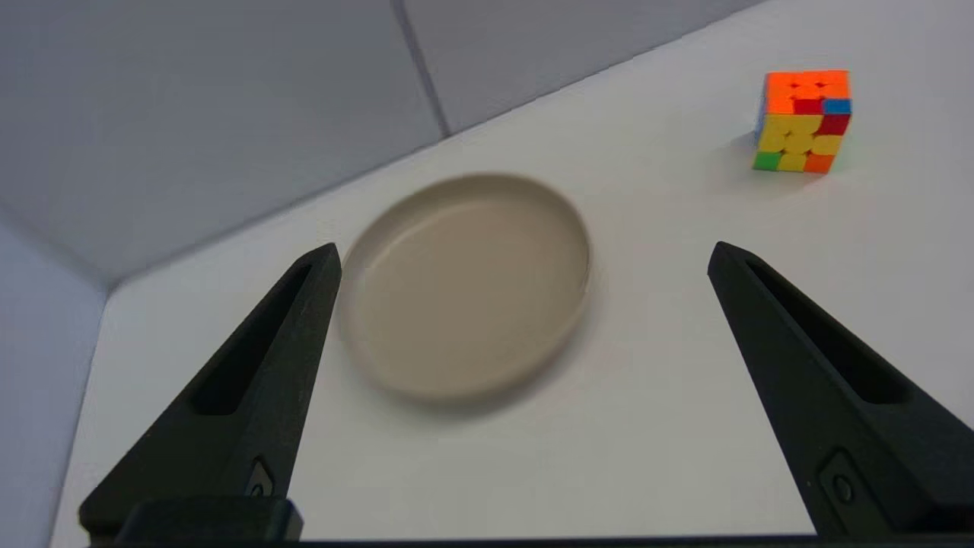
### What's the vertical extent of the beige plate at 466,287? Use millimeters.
It stands 24 millimeters high.

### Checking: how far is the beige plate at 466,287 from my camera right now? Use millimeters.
Its depth is about 399 millimeters.

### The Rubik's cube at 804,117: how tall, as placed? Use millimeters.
It's 56 millimeters tall.

